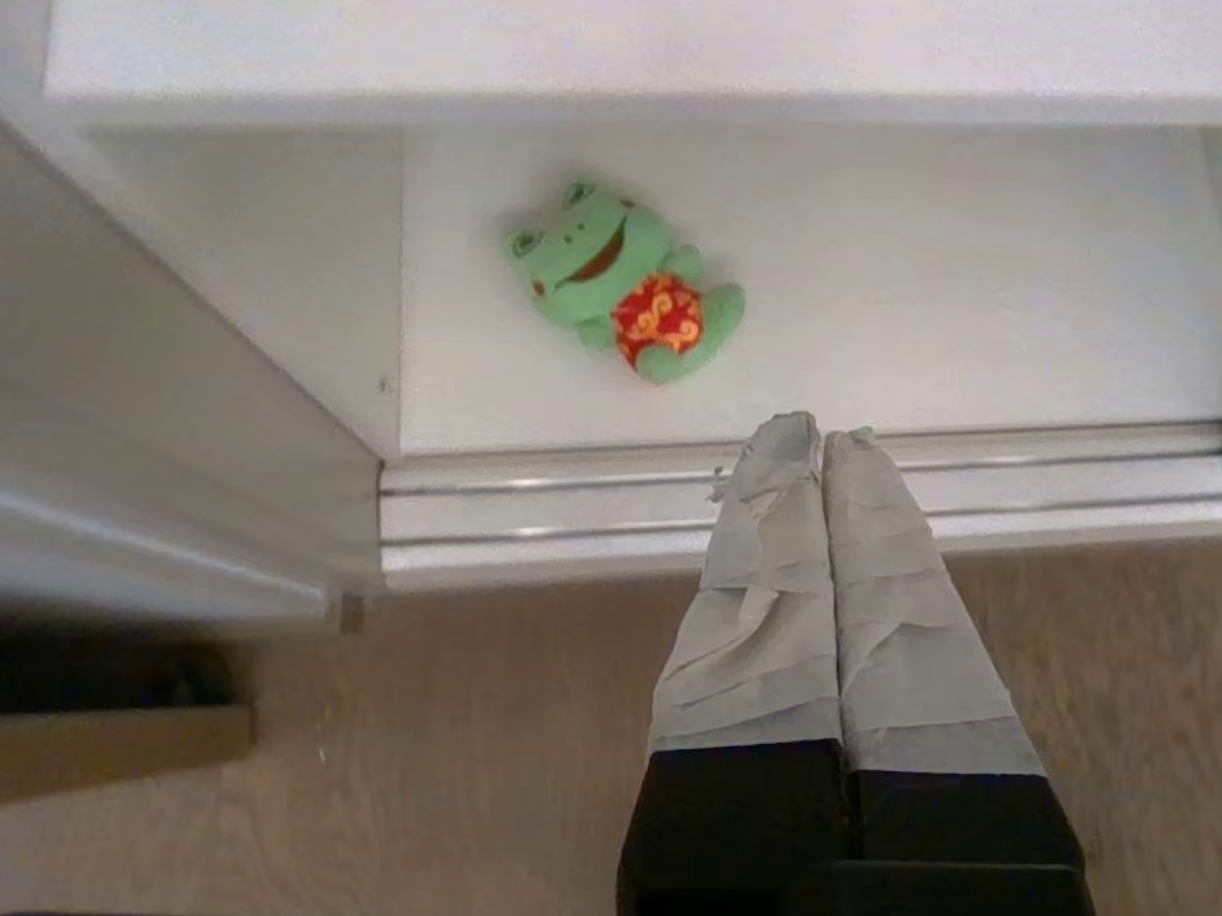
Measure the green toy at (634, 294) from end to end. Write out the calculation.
True size ≈ 17.0 cm
Edges: (550, 221), (709, 359)
Apparent size = √((709 − 550)² + (359 − 221)²) = 211 px
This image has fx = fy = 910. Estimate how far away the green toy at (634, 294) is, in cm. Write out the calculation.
Depth = focal length × true size ÷ apparent size = 910 × 17.0 ÷ 211 = 73.3 cm
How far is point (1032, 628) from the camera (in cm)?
84.6
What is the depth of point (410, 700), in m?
0.767
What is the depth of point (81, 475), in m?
0.358
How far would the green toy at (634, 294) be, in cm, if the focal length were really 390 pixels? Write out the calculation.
Depth = focal length × true size ÷ apparent size = 390 × 17.0 ÷ 211 = 31.4 cm
